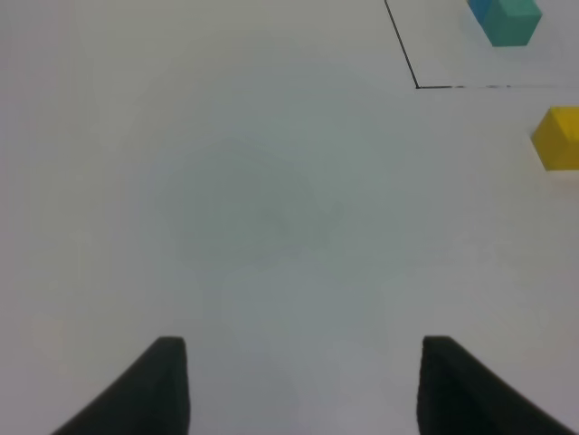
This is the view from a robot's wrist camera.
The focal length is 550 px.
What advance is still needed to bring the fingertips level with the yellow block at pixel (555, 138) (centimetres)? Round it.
36
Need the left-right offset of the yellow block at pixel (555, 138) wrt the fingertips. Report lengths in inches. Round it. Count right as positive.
9
